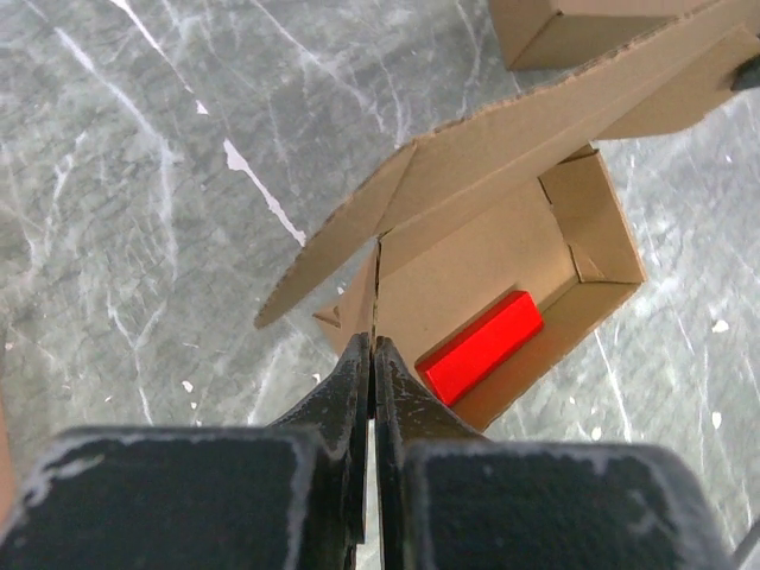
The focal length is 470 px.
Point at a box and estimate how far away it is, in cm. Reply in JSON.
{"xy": [542, 35], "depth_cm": 30.6}
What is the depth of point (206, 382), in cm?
25.7
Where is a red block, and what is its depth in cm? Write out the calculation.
Pixel: (513, 321)
Endpoints: (467, 326), (497, 366)
Size in the image = √((497 - 467)² + (366 - 326)²) = 50 px
Actual size ≈ 3.0 cm
Distance from the camera = focal length · actual size / size in the image = 470 · 3.0 / 50 = 28.2 cm
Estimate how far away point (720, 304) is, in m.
0.36
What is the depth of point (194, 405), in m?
0.25
